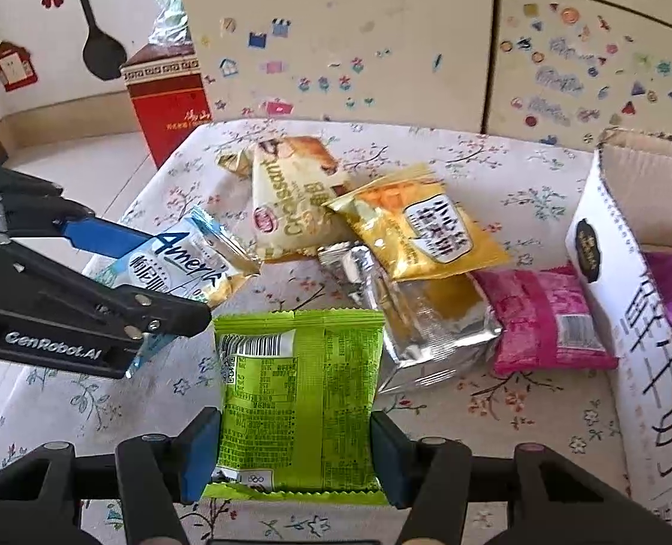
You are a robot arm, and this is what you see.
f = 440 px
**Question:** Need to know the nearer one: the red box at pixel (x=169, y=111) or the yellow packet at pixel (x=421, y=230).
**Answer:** The yellow packet.

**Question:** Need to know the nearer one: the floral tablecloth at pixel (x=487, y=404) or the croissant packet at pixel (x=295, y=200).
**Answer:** The floral tablecloth.

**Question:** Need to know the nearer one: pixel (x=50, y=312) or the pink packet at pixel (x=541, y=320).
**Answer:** Pixel (x=50, y=312).

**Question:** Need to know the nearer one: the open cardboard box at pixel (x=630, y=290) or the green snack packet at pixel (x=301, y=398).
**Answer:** The green snack packet.

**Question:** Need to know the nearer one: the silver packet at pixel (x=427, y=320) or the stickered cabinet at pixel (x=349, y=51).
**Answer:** The silver packet.

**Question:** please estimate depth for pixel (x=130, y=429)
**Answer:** Approximately 19.7 cm.

